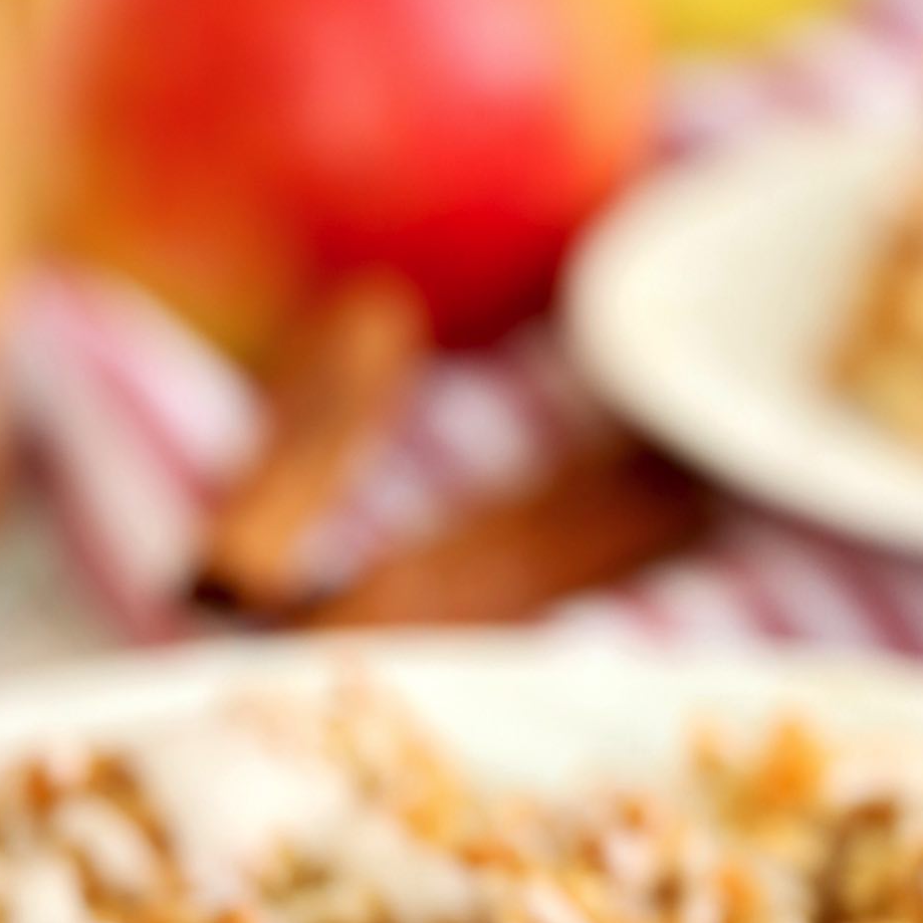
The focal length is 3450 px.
<question>Need to know the nearer one: the cinnamon stick @ (529, 545) or the spot at (401, 794).</question>
<answer>the spot at (401, 794)</answer>
<question>Tell me the distance from the camera to the spot at (814, 180). Give it in mm. No need to be exact.</question>
<answer>about 602 mm</answer>
<question>Range to the spot at (888, 330)? Give it in mm. No need to be exact.</question>
<answer>about 527 mm</answer>
